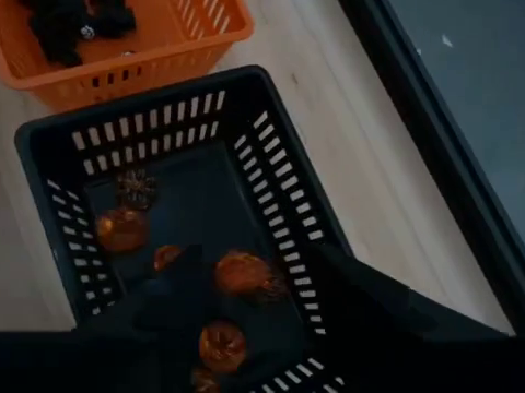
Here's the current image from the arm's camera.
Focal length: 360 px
1. Keeping the gripper still, would the black basket at column 203, row 129 need to go left to be in line with it? True or false?
false
2. To bring the orange basket at column 189, row 28 over to the black basket at column 203, row 129, does the robot need to move it down or up in the image?
down
3. In the camera image, which side of the orange basket at column 189, row 28 is the gripper on: left or right?
right
